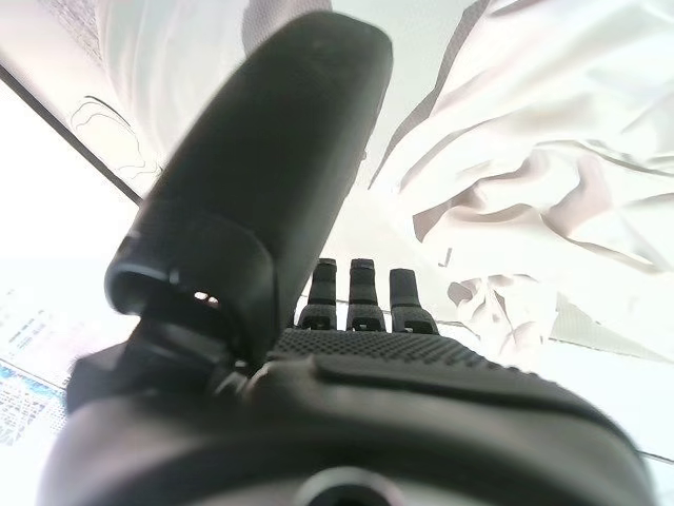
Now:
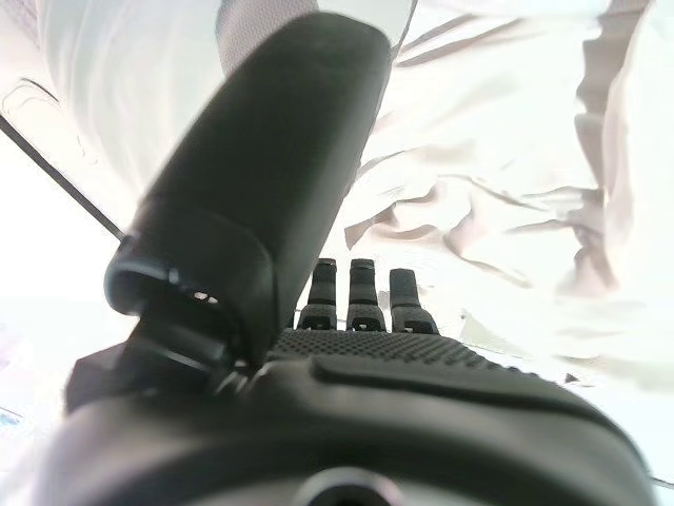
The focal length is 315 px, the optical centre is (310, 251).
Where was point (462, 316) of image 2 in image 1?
[557, 309]
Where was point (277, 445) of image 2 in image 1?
on the gripper
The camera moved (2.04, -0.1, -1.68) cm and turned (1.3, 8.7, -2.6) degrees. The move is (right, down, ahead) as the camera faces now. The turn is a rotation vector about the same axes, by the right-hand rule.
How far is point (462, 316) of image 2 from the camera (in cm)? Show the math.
In image 1: (557, 309)
Lens distortion: small
Without the rotation = (557, 309) rotated by (-1.3, -8.7, 2.6) degrees = (486, 320)
Disparity in x = 486 - 462 = 24 px
Pixels from centre = 486 - 310 = 176 px
Depth = (focal length * move right - pixels from centre * move ahead) / disparity = (315 * 2.04 - 176 * (-1.68)) / 24 = (642.6 - (-295.68)) / 24 = 938.28 / 24 = 39.1 cm
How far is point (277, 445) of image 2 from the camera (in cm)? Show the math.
In image 1: it moves with the camera, so can't triangulate
Depth: about 4.8 cm
